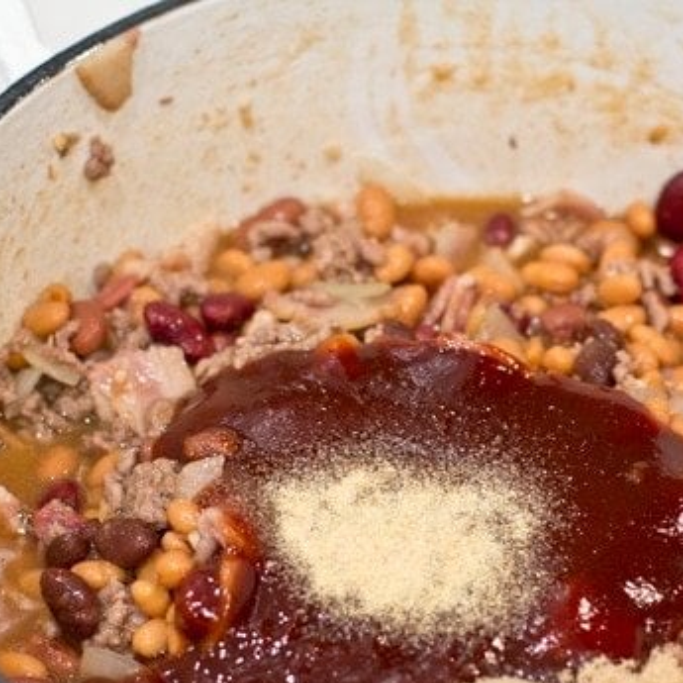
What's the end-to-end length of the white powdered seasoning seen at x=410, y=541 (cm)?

I'd put the white powdered seasoning seen at x=410, y=541 at 5.6cm.

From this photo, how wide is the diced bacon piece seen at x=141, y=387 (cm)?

Around 2.0cm, I'd say.

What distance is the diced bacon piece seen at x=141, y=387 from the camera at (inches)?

Close to 23.6in.

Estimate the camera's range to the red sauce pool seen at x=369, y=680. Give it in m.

Estimated at 0.514m.

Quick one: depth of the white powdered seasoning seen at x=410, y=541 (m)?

Around 0.538m.

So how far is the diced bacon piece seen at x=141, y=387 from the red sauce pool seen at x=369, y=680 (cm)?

I'd say 12.1cm.

